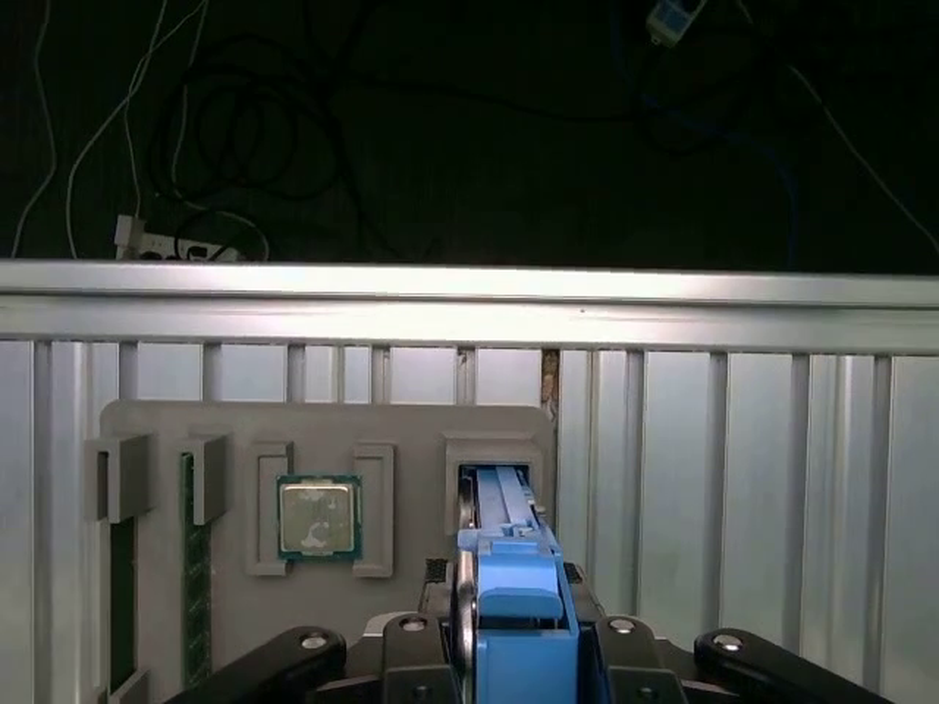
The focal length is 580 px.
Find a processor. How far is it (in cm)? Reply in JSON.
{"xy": [320, 517], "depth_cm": 25.2}
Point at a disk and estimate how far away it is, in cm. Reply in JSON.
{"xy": [514, 580], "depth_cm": 12.5}
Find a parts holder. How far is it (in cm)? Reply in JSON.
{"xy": [398, 426], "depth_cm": 26.4}
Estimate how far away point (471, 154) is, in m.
1.097
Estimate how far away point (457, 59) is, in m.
1.089
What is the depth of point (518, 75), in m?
1.092
